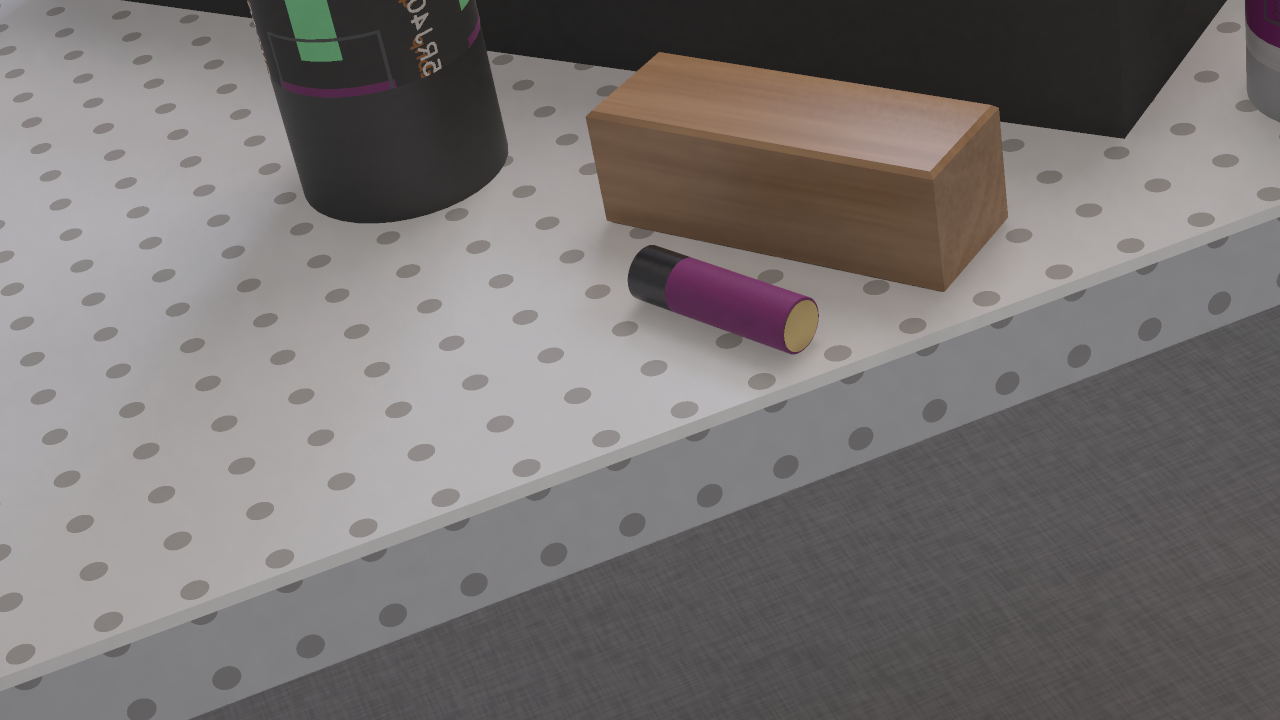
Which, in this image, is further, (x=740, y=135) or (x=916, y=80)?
(x=916, y=80)

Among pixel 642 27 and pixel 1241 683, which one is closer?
pixel 642 27

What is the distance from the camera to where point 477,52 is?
61.7 cm

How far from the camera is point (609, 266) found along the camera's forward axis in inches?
23.02

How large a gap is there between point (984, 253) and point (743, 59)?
11.8 centimetres

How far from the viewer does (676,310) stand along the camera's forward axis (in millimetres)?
555

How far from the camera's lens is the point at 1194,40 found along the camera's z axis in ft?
2.060

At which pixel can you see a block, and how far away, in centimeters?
(802,168), 55.1 centimeters

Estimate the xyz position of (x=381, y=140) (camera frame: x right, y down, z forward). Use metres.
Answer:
(-0.070, -0.059, 0.607)

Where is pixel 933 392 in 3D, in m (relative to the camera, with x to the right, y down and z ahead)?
(0.071, 0.008, 0.544)

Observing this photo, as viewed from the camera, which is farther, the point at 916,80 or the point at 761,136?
the point at 916,80

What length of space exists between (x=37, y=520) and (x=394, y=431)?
0.285ft

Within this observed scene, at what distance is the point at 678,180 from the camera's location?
0.577 meters

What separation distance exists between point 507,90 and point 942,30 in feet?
0.458

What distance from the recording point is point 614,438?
1.718 ft

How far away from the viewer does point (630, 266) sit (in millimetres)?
560

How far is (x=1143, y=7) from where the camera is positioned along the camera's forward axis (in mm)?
588

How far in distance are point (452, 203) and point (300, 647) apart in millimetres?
157
